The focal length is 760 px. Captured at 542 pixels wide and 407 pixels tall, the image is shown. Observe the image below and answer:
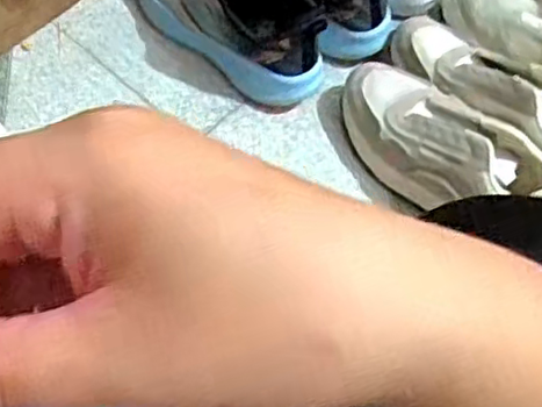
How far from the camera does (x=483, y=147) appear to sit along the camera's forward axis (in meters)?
0.78

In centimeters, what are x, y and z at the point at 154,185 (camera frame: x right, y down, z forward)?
(-2.2, -0.3, 14.1)

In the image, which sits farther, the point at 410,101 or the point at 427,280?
the point at 410,101

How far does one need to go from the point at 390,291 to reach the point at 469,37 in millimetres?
862

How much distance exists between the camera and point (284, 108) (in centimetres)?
90.2

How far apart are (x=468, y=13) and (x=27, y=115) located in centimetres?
55.2

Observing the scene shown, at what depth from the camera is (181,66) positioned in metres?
0.92

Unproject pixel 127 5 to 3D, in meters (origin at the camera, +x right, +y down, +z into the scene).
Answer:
(-0.180, -0.247, 0.926)

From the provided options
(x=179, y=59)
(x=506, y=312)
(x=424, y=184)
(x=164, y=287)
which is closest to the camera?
(x=164, y=287)

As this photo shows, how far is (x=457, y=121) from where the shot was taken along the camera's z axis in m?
0.83

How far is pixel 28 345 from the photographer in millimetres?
149

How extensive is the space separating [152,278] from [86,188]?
0.070 ft

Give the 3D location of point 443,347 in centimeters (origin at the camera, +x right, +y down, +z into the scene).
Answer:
(3.4, 2.8, 15.6)

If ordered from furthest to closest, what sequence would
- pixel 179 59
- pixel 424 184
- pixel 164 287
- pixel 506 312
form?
pixel 179 59
pixel 424 184
pixel 506 312
pixel 164 287

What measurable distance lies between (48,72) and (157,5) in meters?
0.16

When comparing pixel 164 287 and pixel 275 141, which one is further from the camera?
pixel 275 141

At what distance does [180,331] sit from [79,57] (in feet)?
2.65

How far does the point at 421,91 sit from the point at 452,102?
0.120 ft

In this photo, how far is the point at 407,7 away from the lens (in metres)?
0.97

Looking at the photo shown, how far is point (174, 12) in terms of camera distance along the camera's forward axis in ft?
2.96

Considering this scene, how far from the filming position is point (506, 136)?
32.01 inches

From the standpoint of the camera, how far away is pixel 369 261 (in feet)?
0.50
